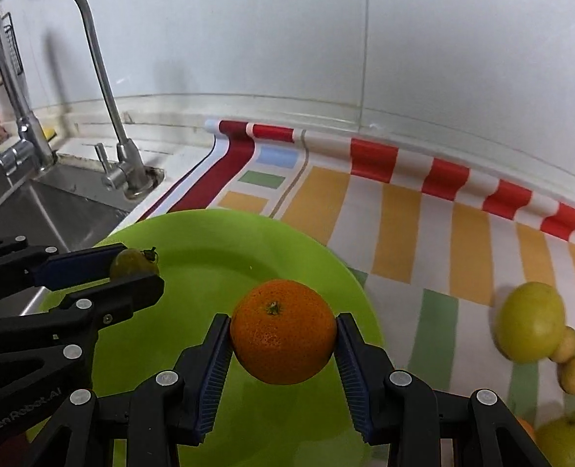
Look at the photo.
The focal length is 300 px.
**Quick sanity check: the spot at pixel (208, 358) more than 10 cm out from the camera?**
No

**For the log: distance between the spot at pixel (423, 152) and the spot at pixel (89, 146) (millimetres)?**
Roughly 458 mm

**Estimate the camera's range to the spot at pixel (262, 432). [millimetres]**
Roughly 124 mm

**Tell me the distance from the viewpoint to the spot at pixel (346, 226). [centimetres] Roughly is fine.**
Roughly 23 cm

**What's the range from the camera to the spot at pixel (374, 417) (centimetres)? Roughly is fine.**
Roughly 7 cm

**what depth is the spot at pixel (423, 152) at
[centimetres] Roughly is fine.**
Roughly 24 cm

